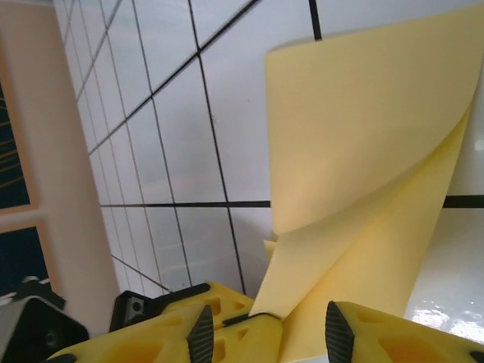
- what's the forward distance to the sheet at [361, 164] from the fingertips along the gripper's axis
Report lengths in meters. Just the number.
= 0.05
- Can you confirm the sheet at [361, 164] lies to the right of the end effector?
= yes
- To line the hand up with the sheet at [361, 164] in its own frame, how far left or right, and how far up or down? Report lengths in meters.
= right: 0.04, then up: 0.03
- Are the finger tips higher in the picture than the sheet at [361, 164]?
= no
